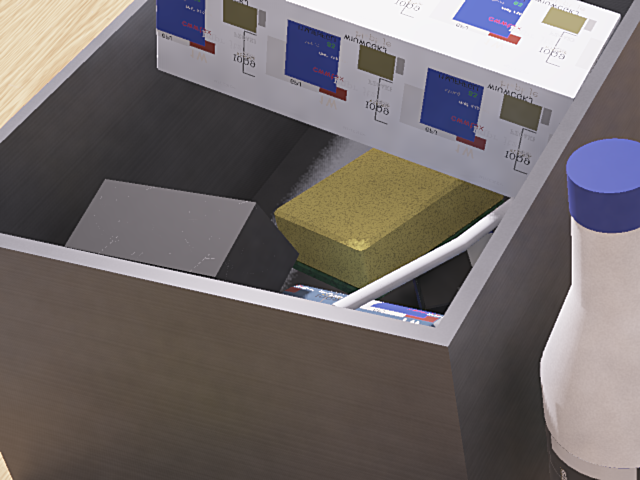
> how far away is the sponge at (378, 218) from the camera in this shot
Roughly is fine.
around 28 in
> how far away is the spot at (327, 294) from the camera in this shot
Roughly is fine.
around 27 in
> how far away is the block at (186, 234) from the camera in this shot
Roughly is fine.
around 26 in
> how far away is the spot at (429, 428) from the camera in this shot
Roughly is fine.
around 22 in
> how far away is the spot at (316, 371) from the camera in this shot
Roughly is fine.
around 22 in
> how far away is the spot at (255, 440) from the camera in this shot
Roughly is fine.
around 24 in
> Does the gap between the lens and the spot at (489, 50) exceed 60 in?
no
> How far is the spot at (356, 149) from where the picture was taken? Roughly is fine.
around 36 in
